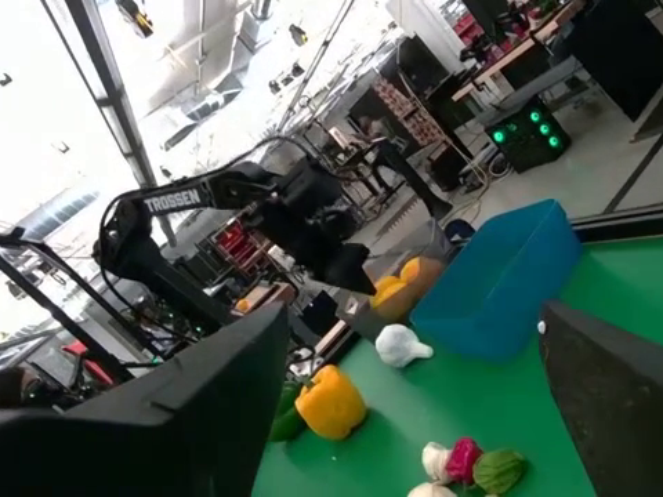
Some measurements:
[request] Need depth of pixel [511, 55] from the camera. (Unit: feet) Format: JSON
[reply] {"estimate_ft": 10.1}
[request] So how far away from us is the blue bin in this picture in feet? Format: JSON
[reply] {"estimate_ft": 1.4}
